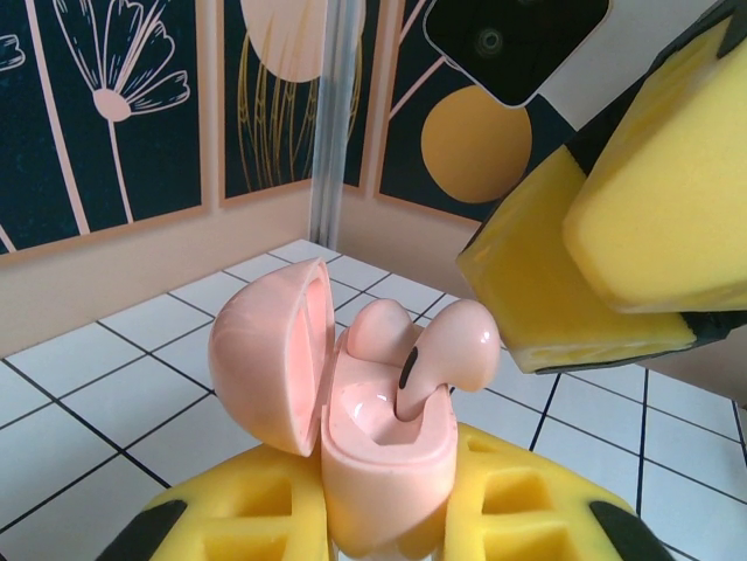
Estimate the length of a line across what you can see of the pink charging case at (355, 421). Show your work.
True span ≈ 4.5 cm
Edge pixels: (244, 287), (433, 516)
Span in the image = √((433 - 244)² + (516 - 287)²) = 297 px
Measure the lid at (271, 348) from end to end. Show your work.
True span ≈ 2.9 cm
Edge pixels: (271, 272), (271, 445)
Span in the image = 445 - 272 = 173 px
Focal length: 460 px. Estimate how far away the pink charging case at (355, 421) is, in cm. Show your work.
Distance from the camera = focal length · true span / span in the image = 460 · 4.5 / 297 = 7.0 cm
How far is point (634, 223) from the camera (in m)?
0.063
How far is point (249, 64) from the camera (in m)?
0.631
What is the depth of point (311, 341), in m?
0.077
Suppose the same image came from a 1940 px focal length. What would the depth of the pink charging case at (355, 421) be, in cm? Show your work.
Distance from the camera = focal length · true span / span in the image = 1940 · 4.5 / 297 = 29.4 cm
